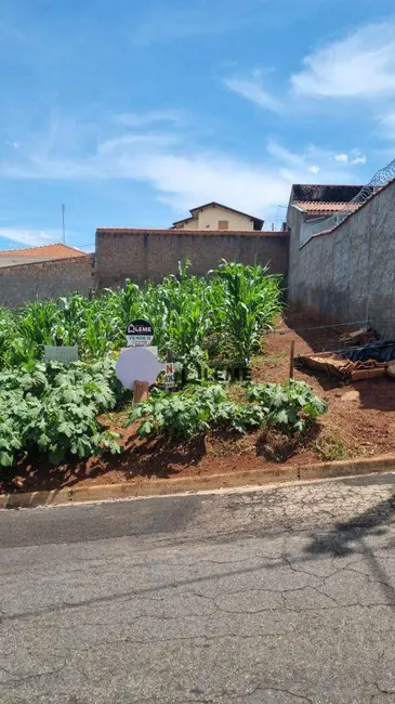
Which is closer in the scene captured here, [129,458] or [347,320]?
[129,458]

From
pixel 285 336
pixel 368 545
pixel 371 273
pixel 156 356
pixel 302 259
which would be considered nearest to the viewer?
pixel 368 545

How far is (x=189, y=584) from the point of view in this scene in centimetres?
332

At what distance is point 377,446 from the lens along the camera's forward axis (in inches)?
220

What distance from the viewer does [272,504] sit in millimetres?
4629

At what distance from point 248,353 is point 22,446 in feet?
13.5

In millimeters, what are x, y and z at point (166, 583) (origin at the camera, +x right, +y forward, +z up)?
(-203, 3350, -1493)

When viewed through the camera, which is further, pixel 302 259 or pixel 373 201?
pixel 302 259

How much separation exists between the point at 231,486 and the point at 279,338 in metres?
6.51

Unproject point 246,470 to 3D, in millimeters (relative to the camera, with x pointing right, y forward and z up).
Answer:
(504, 5363, -1226)

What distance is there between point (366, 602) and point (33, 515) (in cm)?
320

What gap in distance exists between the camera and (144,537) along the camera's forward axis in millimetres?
4129

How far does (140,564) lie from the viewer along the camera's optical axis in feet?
11.9

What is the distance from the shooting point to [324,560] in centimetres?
346

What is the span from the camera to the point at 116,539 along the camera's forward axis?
13.6 ft

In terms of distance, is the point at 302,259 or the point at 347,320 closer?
the point at 347,320

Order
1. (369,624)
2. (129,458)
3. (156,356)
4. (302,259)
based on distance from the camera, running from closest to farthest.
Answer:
(369,624) → (129,458) → (156,356) → (302,259)

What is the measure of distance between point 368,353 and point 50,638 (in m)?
6.53

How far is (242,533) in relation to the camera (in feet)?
13.3

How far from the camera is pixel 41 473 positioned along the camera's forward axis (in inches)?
223

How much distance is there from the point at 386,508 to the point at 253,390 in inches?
90.3

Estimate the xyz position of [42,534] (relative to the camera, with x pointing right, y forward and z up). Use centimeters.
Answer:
(-131, 438, -154)

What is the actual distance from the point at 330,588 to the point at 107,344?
677 cm
